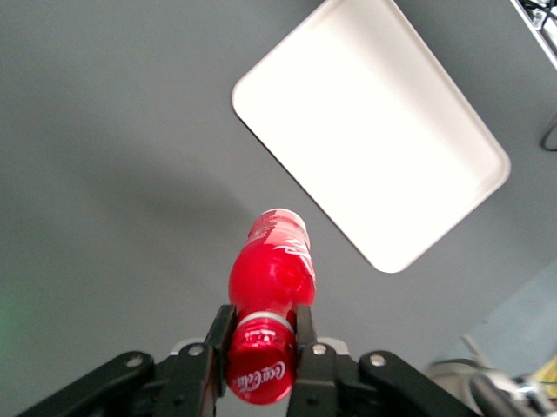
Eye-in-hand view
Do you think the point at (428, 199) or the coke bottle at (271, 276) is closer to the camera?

The coke bottle at (271, 276) is nearer.

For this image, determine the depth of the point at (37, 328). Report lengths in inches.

Roughly 20.4 in from the viewpoint.

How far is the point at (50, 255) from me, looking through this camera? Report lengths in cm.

The depth is 49.7 cm.

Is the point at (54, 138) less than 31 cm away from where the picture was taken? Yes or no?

no

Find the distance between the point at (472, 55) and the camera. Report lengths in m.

Estimated at 0.494 m.

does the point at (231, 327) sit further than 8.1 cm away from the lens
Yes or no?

yes

